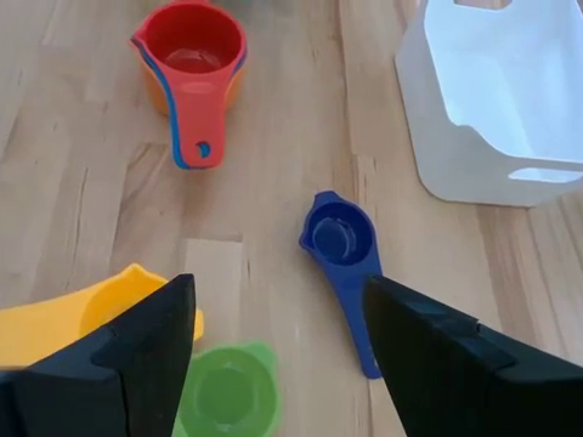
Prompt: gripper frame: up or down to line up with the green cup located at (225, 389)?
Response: down

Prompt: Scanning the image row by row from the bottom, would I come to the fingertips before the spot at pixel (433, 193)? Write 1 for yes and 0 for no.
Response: 1

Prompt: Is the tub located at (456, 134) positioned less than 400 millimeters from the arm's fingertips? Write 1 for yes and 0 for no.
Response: 1

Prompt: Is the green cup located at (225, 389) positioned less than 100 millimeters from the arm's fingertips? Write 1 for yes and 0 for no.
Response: 0

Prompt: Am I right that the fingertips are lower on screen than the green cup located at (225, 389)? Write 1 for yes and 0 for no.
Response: 0

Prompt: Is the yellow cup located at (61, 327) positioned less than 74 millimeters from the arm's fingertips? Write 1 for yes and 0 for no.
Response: 0

